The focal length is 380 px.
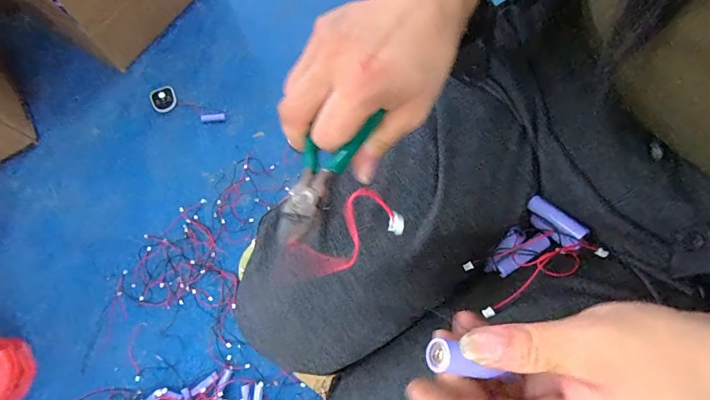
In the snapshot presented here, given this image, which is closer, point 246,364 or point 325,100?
point 325,100

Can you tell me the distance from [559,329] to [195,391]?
2.130 feet

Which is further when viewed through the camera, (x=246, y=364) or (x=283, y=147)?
(x=283, y=147)

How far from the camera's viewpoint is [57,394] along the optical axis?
25.30 inches

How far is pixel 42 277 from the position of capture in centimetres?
71.9

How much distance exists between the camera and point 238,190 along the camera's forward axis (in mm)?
761

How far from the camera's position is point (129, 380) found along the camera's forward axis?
25.59 inches

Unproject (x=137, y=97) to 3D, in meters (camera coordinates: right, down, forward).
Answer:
(-0.464, -0.218, 0.809)

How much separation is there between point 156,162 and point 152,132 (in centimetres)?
7.2

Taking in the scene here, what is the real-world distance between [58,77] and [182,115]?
0.256 meters

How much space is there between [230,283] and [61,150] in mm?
461

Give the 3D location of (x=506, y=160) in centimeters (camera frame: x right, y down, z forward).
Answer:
(11.8, -3.1, 29.9)

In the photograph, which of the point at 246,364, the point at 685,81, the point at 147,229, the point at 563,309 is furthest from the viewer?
the point at 147,229

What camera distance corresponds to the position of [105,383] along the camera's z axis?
0.648 meters

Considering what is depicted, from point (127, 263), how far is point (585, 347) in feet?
2.522

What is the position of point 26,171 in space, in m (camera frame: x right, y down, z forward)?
(-0.663, -0.057, 0.767)

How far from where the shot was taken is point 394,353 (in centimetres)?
27.7

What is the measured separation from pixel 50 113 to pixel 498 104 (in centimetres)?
89.1

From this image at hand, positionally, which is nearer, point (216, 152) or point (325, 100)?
point (325, 100)

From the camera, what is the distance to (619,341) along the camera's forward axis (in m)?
0.143

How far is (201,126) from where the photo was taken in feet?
2.657

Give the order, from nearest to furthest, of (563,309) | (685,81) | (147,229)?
1. (685,81)
2. (563,309)
3. (147,229)

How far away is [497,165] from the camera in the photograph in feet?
0.977
